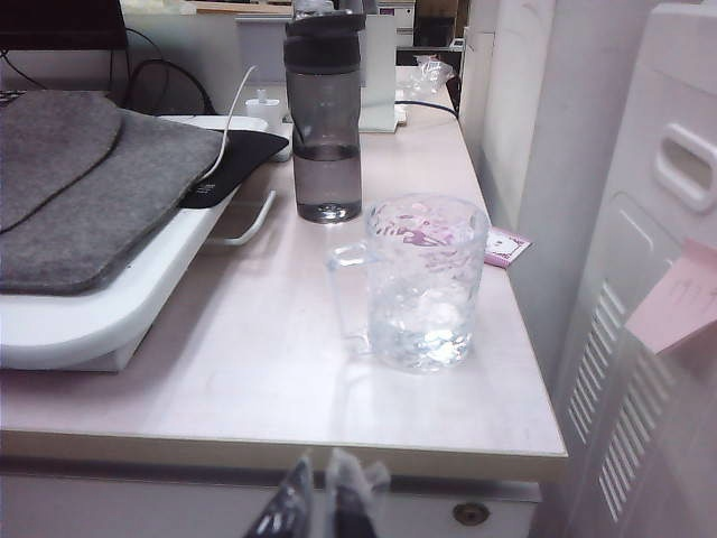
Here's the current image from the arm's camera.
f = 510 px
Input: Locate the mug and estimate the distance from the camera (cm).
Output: (426, 280), 30 cm
